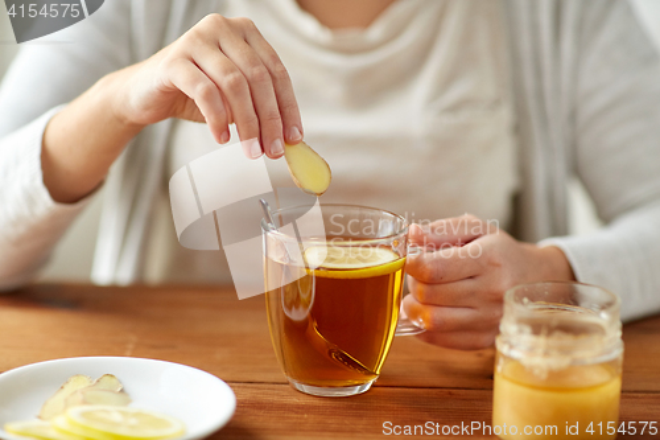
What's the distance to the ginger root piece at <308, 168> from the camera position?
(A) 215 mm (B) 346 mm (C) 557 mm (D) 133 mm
(C) 557 mm
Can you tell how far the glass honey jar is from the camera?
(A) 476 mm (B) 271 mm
(A) 476 mm
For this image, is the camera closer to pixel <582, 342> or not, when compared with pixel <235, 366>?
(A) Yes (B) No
(A) Yes
